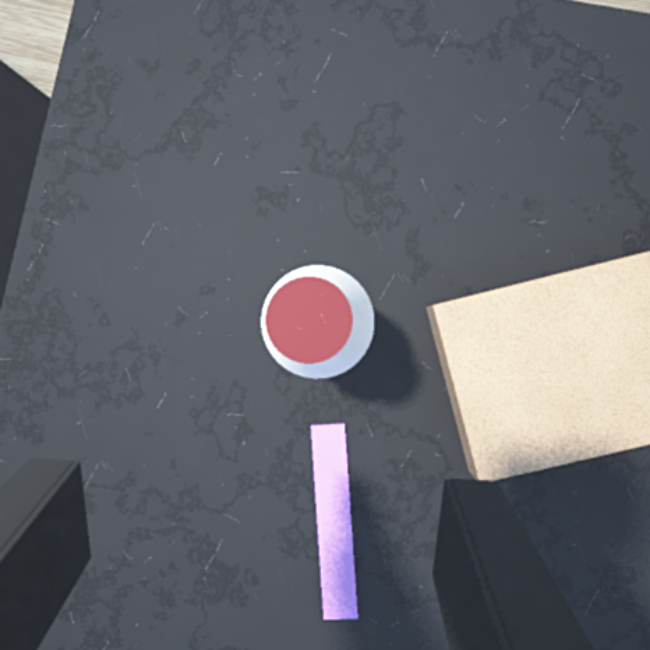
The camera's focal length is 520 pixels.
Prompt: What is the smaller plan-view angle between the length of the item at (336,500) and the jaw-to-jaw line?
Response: About 84°

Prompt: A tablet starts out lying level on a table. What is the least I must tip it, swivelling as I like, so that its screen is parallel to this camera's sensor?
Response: About 3°

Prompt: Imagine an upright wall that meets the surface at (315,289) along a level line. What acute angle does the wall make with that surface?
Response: About 90°

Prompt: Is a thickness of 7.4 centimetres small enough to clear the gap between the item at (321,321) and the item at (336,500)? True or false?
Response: False

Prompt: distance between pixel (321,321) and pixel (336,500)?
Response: About 18.7 centimetres

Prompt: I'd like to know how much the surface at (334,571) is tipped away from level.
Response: About 0°

